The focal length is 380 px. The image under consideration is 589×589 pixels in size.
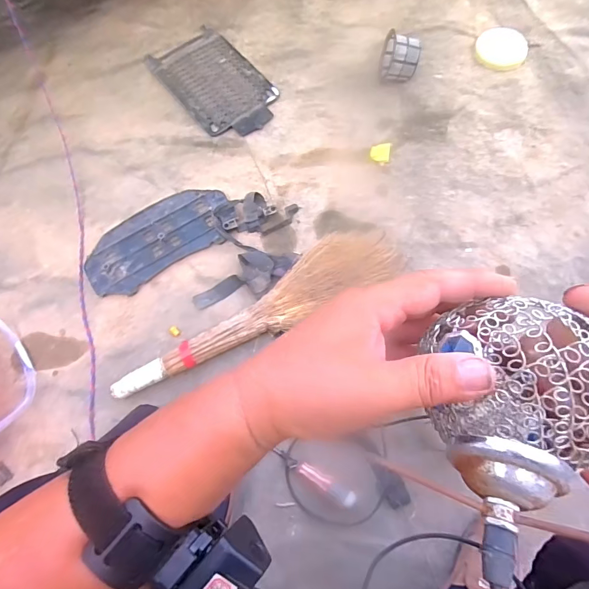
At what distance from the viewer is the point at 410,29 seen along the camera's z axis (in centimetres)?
104.7

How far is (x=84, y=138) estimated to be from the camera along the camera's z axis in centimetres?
94.2

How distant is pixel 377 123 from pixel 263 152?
0.961ft

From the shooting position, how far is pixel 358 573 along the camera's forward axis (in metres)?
0.619

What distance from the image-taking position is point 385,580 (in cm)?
61.5

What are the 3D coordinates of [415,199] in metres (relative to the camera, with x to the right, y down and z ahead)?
(0.282, -0.222, 0.880)

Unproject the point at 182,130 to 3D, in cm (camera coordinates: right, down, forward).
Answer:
(-28.3, -41.5, 95.3)

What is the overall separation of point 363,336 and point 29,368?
2.748 feet

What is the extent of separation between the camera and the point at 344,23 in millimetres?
1045

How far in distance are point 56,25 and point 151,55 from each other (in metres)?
0.293

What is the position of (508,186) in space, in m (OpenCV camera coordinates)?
(0.491, -0.249, 0.868)

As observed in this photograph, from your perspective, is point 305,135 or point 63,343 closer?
point 63,343

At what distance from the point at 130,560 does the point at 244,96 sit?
1.017 m

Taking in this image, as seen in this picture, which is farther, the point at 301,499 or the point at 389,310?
the point at 301,499

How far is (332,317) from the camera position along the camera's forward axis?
0.650 ft

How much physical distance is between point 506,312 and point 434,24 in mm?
1186

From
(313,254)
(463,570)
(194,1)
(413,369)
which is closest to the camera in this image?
(413,369)

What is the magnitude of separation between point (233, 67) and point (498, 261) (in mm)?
824

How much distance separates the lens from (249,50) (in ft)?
3.339

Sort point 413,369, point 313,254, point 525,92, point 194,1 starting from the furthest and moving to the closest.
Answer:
point 194,1 → point 525,92 → point 313,254 → point 413,369

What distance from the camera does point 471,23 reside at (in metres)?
1.038

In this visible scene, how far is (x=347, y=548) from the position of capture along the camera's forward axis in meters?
0.633

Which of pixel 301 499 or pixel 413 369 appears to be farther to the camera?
pixel 301 499
